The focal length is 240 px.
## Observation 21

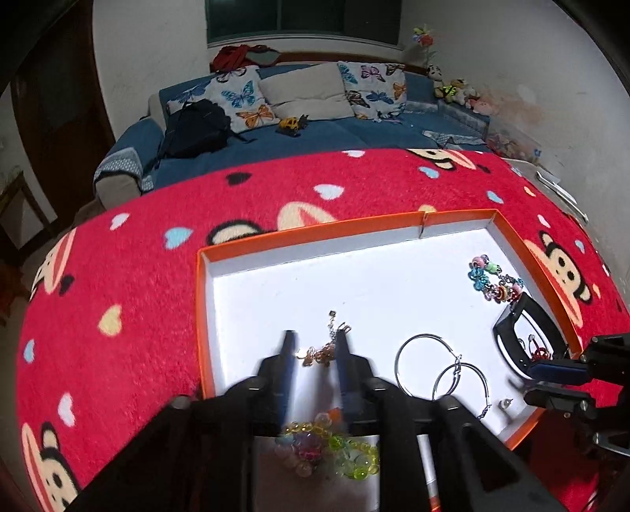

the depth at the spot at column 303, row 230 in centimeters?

15.8

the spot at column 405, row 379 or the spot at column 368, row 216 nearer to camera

spot at column 405, row 379

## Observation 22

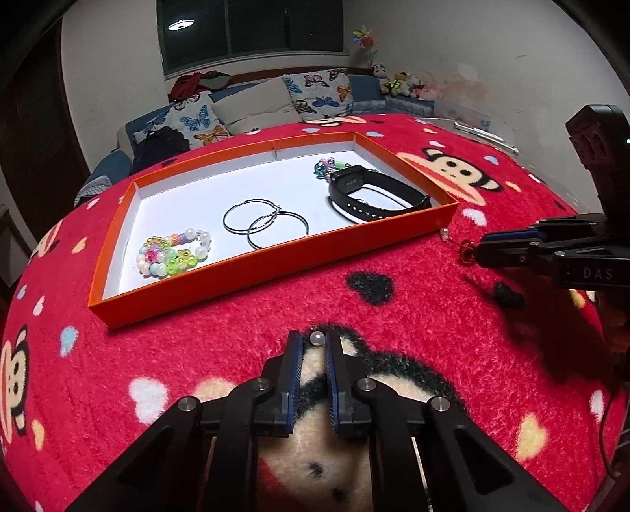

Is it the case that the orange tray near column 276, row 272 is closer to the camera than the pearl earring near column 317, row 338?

No

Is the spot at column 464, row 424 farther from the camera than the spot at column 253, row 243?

No

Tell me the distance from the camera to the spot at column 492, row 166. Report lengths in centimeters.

31.1

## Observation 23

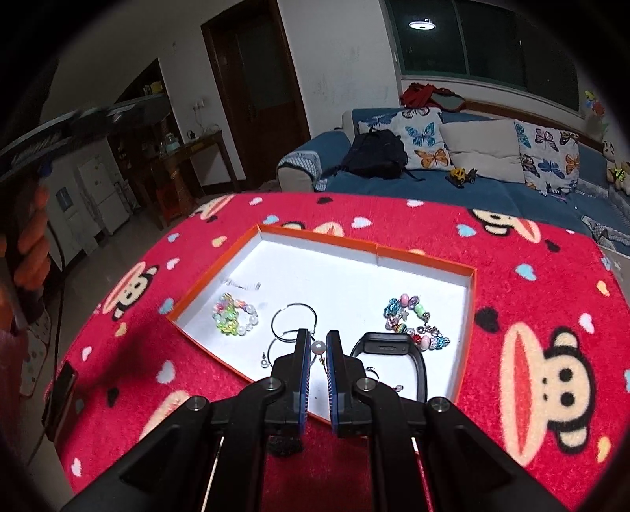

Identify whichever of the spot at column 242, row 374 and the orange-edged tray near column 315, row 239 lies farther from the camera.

orange-edged tray near column 315, row 239

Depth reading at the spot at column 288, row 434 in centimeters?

6.6

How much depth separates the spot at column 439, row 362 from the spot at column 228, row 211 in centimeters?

33.2

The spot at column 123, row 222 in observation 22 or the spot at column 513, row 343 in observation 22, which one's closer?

spot at column 513, row 343 in observation 22

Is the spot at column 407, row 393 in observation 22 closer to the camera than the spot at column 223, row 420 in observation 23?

No

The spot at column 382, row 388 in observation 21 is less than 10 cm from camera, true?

Yes

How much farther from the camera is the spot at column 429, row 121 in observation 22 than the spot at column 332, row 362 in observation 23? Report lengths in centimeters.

41.7

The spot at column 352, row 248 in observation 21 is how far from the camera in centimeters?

18.1

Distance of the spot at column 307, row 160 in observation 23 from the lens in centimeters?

122.6

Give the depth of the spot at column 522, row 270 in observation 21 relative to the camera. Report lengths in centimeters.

17.8

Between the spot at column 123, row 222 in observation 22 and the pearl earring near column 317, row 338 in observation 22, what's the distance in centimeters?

22.5

